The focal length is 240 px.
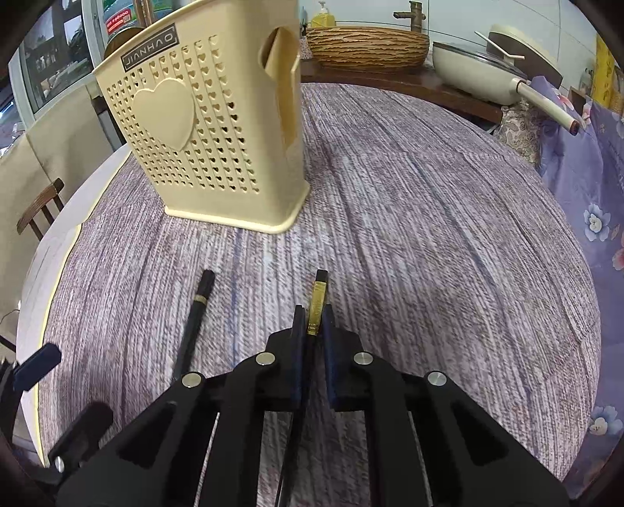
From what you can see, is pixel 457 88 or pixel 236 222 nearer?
pixel 236 222

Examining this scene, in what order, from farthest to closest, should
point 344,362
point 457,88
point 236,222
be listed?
point 457,88 → point 236,222 → point 344,362

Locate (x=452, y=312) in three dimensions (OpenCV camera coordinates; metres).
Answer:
(0.084, 0.036, 0.122)

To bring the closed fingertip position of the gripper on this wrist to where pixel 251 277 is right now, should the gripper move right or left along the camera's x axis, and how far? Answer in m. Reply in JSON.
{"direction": "left", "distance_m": 0.040}

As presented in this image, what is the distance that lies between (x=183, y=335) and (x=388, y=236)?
14.8 centimetres

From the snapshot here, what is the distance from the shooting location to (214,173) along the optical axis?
0.458ft

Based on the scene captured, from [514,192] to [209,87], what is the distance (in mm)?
287

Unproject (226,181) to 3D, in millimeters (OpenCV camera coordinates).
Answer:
(-56, -45, 143)

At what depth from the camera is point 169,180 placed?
0.525ft

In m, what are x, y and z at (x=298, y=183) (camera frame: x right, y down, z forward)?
(-0.010, -0.051, 0.173)

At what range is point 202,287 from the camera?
0.14m

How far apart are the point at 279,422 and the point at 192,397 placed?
61 mm

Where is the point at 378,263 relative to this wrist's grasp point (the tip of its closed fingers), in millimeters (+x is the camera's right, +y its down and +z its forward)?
(40, -29, 18)

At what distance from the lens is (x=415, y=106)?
32.8cm

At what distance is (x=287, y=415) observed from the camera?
0.10 meters

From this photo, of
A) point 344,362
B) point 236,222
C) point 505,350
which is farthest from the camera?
point 236,222

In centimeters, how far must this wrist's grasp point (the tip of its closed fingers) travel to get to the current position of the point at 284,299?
2.2

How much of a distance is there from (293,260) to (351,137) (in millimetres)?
175

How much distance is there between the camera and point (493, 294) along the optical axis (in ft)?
0.41

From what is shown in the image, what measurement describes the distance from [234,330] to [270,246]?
62 mm

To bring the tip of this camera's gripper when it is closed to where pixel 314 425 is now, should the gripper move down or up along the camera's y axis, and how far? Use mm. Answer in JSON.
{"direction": "down", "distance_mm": 47}

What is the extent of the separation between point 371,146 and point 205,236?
0.19 m

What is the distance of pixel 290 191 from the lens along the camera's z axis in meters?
0.16

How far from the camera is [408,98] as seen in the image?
35.3 cm

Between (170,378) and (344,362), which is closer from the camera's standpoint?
(344,362)

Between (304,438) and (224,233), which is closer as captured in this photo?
(304,438)

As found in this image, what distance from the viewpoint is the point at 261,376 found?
70mm
